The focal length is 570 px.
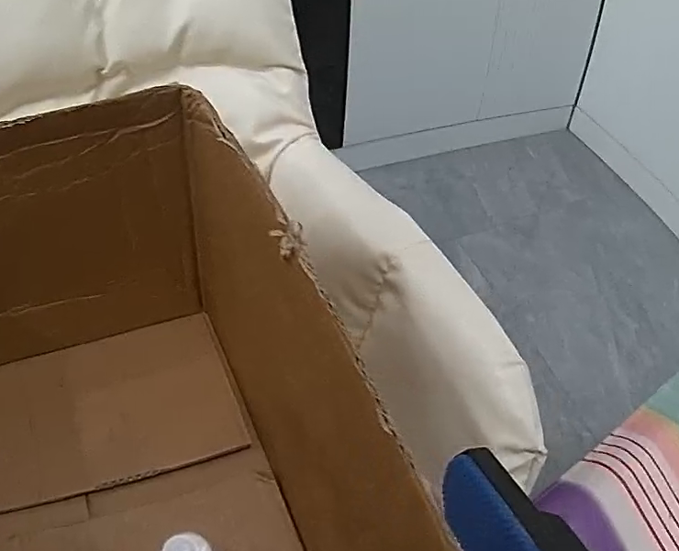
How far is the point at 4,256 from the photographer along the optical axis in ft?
1.10

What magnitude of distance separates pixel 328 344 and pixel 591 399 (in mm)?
882

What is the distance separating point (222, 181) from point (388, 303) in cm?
14.4

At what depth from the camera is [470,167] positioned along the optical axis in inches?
52.38

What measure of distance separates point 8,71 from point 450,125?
42.14 inches

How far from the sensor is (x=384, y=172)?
4.213 feet

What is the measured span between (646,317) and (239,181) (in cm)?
107.7

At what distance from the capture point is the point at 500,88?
1.28 meters

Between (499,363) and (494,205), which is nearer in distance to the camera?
(499,363)

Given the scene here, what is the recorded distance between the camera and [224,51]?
0.45 meters

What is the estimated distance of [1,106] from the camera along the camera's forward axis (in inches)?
16.26

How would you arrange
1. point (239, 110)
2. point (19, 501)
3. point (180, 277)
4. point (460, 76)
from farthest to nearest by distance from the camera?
point (460, 76) → point (239, 110) → point (180, 277) → point (19, 501)

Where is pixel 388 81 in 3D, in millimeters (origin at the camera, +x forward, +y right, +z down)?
(1130, 115, -400)

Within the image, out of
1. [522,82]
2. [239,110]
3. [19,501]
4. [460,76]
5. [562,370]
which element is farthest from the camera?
[522,82]

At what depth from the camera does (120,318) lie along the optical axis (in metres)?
0.42

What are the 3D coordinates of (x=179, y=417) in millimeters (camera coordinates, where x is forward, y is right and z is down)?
(393, -115, 105)

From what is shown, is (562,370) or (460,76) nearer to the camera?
(562,370)

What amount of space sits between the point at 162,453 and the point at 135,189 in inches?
7.32

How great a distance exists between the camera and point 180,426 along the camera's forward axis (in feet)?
1.27

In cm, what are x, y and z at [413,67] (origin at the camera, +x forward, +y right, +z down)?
(113.1, 17.0, -43.2)

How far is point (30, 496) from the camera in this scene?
331 mm

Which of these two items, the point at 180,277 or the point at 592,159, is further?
the point at 592,159

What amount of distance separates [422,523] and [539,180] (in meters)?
1.28
